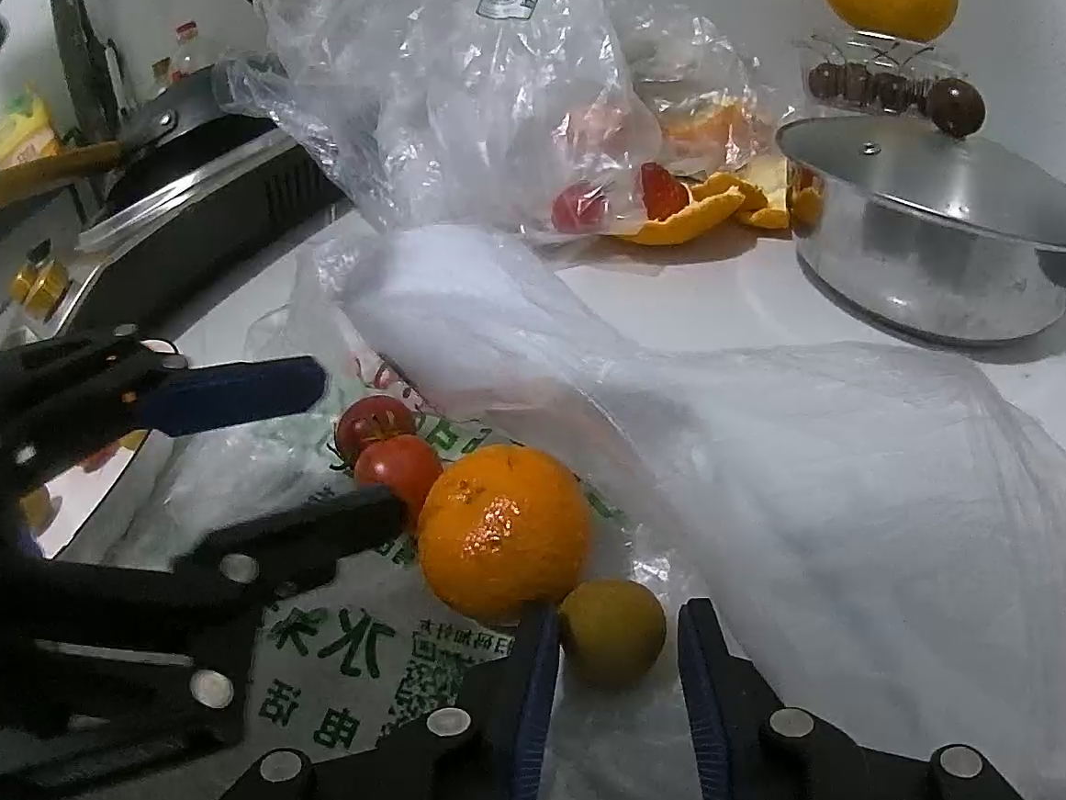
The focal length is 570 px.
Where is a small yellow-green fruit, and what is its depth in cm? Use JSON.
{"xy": [611, 633], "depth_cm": 11.5}
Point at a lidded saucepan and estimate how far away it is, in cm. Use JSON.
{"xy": [945, 234], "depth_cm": 17.4}
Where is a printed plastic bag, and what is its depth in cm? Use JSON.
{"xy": [331, 656], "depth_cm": 14.1}
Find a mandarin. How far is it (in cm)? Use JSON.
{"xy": [502, 528], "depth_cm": 12.1}
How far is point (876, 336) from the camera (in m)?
0.222
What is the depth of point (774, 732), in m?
0.072
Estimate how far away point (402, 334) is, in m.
0.141
